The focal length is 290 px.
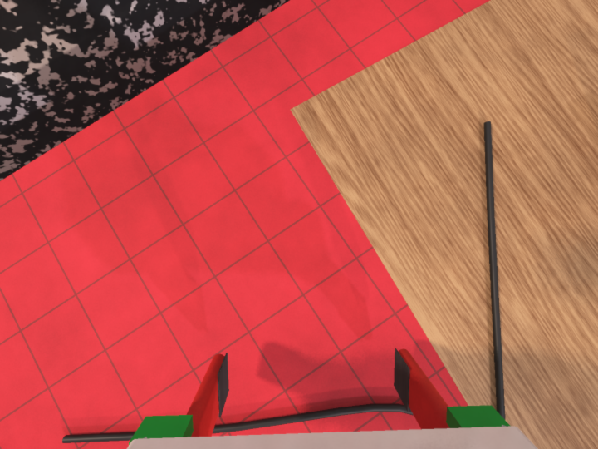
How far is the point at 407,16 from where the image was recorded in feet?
0.72

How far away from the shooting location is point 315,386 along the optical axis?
185mm

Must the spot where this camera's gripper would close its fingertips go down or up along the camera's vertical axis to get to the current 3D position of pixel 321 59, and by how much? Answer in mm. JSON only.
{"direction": "up", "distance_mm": 205}

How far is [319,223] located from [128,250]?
0.13m

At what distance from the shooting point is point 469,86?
0.688ft

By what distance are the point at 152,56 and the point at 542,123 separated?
0.37 metres

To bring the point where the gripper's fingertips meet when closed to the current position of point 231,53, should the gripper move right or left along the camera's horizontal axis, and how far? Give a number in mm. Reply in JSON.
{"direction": "left", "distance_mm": 59}

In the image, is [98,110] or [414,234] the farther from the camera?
[98,110]

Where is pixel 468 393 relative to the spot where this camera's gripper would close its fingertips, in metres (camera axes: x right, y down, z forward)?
(0.098, 0.023, 0.016)

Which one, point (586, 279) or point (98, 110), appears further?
point (98, 110)

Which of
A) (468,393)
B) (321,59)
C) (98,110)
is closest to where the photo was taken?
(468,393)

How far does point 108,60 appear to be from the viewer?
29.6 cm

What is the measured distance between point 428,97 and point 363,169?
71 millimetres

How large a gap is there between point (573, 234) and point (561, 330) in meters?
0.06

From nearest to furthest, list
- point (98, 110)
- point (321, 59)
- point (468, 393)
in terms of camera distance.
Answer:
point (468, 393) < point (321, 59) < point (98, 110)

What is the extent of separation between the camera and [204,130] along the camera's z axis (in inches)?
8.38

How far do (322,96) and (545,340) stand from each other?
8.59 inches

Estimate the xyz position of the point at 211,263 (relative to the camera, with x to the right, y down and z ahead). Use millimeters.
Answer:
(-60, 26, 199)

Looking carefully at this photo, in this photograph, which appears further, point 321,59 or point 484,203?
point 321,59

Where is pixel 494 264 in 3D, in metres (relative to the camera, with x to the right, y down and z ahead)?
(0.126, 0.026, 0.187)

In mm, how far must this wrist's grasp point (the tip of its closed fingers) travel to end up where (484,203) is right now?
156

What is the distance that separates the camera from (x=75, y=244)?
20.4cm

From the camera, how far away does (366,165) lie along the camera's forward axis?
0.20 meters

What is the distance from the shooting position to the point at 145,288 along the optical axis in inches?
7.80

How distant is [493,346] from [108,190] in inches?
10.99

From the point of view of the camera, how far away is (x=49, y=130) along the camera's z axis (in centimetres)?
32.4

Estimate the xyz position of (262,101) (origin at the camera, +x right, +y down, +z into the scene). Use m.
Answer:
(-0.027, -0.090, 0.214)
